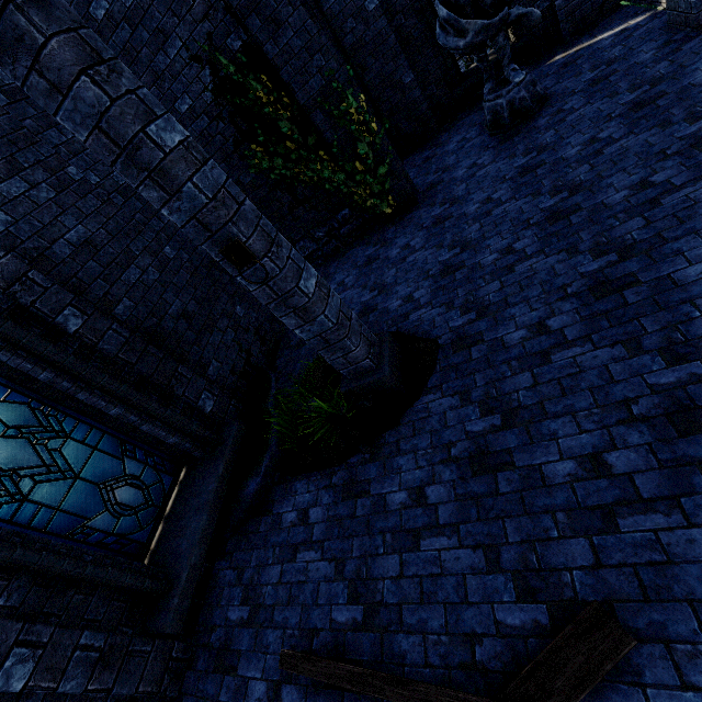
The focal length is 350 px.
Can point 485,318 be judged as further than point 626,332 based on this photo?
Yes

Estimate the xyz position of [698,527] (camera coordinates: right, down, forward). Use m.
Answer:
(2.13, 1.08, 2.15)

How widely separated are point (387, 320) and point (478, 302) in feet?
4.69

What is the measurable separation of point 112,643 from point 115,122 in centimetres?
456

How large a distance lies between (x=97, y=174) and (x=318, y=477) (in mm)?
5396

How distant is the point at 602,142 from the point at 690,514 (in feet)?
16.0

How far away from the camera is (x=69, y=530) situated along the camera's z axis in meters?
3.80

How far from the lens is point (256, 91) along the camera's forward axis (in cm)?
605

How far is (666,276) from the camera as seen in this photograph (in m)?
3.19

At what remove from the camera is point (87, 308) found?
4320 mm

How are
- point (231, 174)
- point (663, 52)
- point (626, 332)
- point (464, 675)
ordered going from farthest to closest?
point (231, 174) > point (663, 52) > point (626, 332) > point (464, 675)

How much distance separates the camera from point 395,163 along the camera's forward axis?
6.67 metres

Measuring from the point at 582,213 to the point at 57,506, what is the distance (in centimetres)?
688

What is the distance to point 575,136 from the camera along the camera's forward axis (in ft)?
17.3

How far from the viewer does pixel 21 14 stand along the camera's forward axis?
2021mm

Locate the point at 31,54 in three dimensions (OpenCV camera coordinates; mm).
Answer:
(-1946, -1806, 2137)

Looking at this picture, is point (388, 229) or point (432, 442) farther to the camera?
point (388, 229)

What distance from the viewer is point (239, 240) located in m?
2.96

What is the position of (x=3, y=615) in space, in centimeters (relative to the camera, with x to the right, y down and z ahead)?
(-293, 223, 296)

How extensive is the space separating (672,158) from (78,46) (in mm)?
5602

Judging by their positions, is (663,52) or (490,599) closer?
(490,599)

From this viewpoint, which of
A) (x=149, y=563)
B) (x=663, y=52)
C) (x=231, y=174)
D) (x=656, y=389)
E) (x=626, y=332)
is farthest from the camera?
(x=231, y=174)

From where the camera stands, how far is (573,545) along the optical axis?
2.46m
